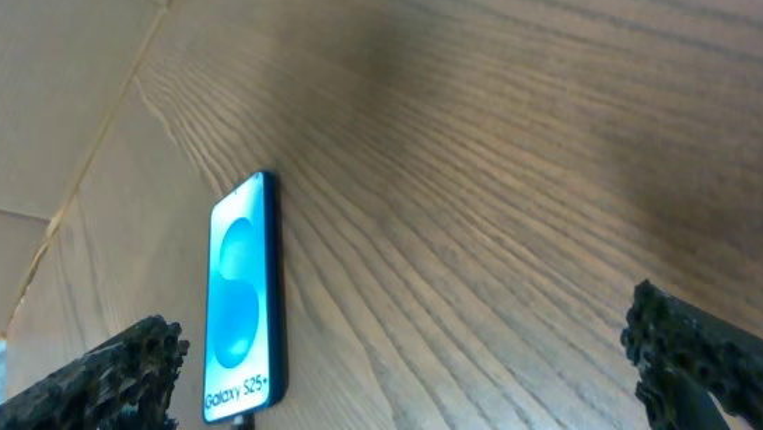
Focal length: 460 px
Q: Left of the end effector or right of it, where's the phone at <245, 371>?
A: left
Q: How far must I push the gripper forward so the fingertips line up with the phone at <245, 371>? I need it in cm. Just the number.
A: 13
